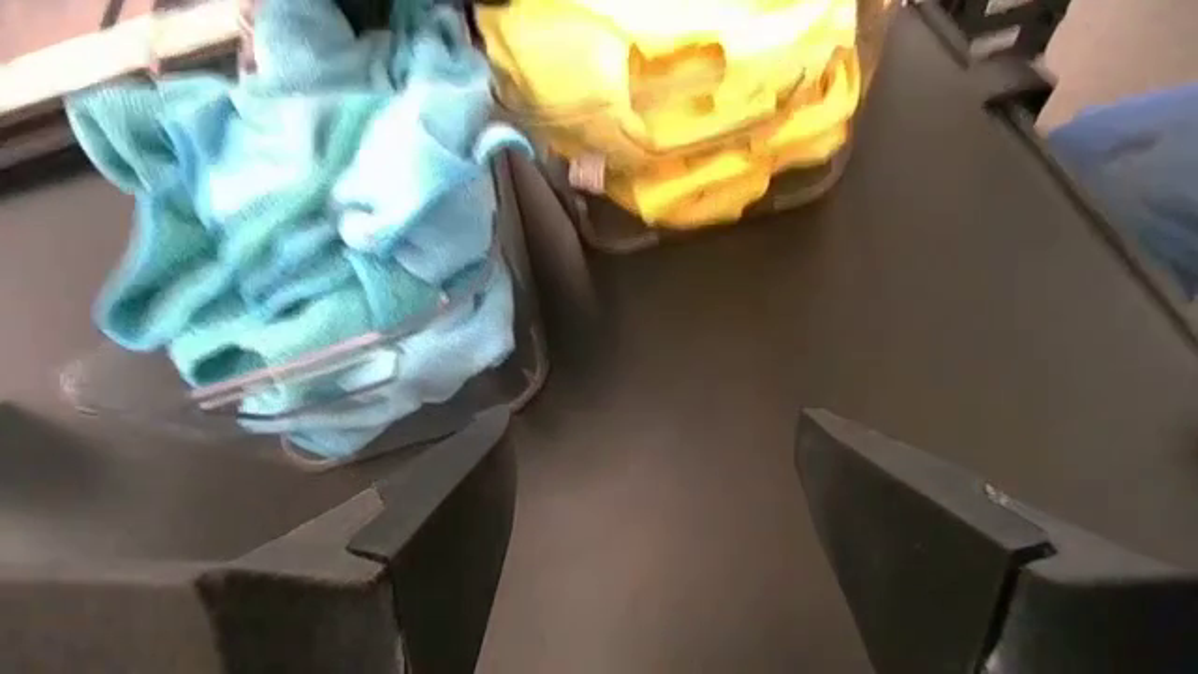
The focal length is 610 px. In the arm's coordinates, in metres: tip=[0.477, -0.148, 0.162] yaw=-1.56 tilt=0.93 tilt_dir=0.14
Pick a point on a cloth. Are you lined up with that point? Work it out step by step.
Cloth: at (704, 92)
Spot straight below the gripper: (698, 601)
Gap right in the image ≈ 0.021 m
Gap up in the image ≈ 0.179 m
Image right, in the arm's axes = (cos(yaw), sin(yaw)) = (cos(-1.56), sin(-1.56)) = (0.011, -1.000)
Image up, in the arm's axes = (-sin(yaw), cos(yaw)) = (1.000, 0.011)
Move = gap right × image right + gap up × image up = 0.021 × (0.011, -1.000) + 0.179 × (1.000, 0.011) = (0.179, -0.019) m
New position = tip + move = (0.477, -0.148) + (0.179, -0.019) = (0.656, -0.167) m
Distance to move = √(0.179² + (-0.019)²) = 0.180 m
Lined up (within 0.02 m)? 0.180 ≥ 0.02, so no
